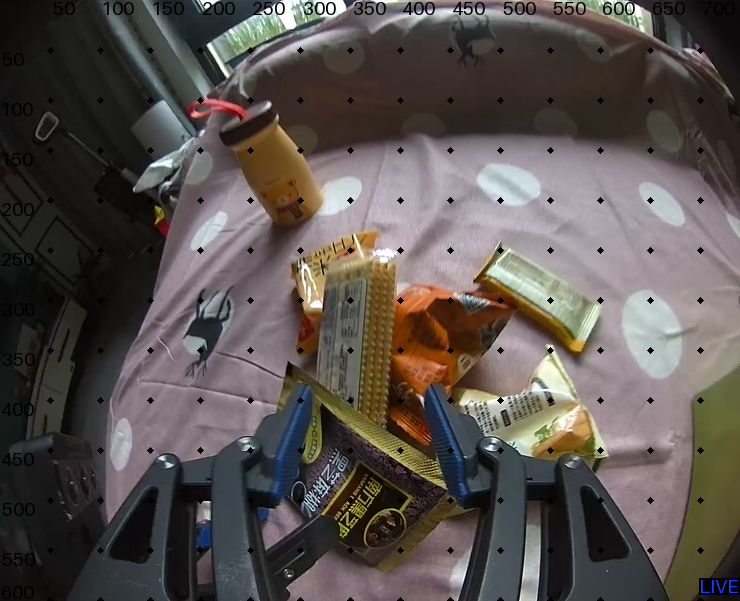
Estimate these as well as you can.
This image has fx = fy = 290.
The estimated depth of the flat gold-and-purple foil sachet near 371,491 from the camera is 13 centimetres.
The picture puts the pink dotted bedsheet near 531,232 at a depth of 20 centimetres.
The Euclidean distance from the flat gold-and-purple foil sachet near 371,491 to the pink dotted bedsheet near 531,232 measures 22 centimetres.
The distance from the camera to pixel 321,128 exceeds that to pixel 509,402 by 25 centimetres.
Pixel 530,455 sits 11 centimetres from the camera.
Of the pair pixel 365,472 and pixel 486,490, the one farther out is pixel 365,472.
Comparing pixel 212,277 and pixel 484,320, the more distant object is pixel 212,277.
